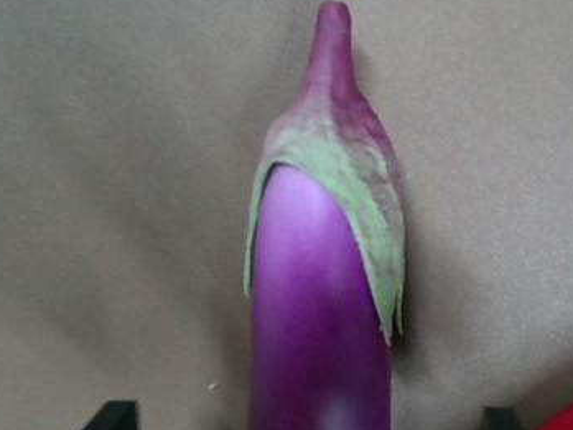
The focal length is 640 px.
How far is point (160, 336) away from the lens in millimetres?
183

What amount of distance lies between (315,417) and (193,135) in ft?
0.261

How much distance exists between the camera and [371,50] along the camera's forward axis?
16.6 cm

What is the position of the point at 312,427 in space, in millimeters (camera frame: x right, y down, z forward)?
(6, 48, 144)

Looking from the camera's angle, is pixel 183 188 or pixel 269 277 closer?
pixel 269 277

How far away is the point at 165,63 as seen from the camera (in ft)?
0.564

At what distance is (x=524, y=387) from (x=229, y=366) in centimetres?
8.3

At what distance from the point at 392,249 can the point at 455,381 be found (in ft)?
0.179

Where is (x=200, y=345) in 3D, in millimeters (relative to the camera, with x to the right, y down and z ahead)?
(-24, 36, 182)

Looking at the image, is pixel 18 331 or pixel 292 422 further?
pixel 18 331

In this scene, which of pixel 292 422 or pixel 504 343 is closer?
pixel 292 422

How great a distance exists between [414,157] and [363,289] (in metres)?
0.045

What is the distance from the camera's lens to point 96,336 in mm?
185

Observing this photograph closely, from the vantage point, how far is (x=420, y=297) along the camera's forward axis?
17.4 cm

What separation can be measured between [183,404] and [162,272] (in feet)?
0.126

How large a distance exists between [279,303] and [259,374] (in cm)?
1.9

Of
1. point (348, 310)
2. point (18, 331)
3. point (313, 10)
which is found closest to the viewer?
point (348, 310)

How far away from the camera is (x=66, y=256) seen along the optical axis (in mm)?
182

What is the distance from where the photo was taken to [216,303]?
18.0cm

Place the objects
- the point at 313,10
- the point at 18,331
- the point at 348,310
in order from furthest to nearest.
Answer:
the point at 18,331
the point at 313,10
the point at 348,310

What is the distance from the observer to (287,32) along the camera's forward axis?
0.167 meters

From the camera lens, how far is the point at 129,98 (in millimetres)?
174

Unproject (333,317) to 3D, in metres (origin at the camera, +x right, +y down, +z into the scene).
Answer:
(0.011, 0.023, 0.141)
